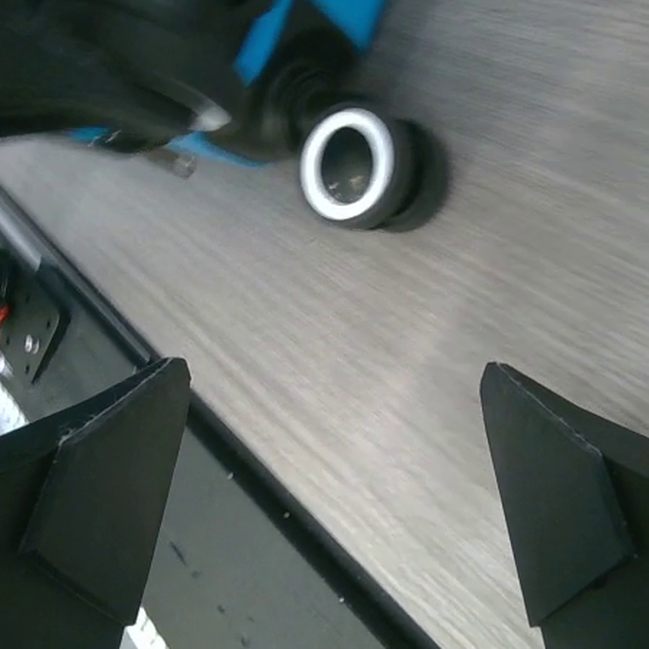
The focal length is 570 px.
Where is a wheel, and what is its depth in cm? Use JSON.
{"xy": [359, 150], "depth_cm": 23.9}
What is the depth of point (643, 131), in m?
0.226
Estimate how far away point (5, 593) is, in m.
0.073
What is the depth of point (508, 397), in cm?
13.1
